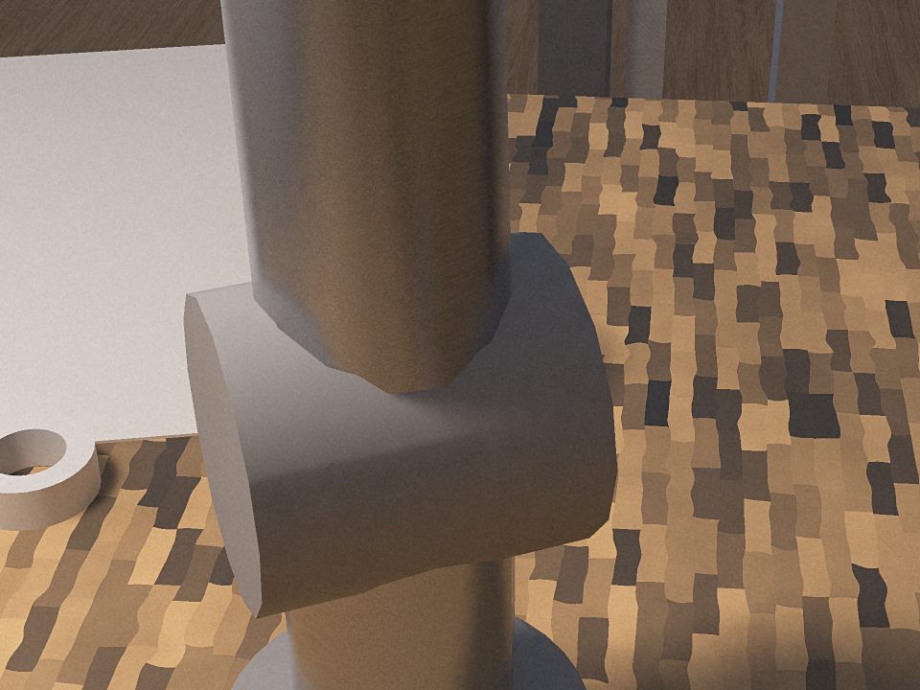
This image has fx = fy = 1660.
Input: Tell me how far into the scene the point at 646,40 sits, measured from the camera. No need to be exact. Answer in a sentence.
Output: The camera is 258 cm from the point at 646,40.
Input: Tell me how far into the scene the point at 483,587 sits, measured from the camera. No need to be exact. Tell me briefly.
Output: Maybe 47 cm.
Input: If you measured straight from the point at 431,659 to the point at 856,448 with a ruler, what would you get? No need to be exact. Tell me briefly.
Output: ~29 cm
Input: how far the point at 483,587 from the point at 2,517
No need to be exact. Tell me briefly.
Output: ~27 cm
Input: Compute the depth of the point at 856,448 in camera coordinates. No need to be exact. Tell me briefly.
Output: Roughly 70 cm from the viewpoint.
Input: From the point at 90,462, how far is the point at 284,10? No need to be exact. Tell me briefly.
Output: Looks like 34 cm.
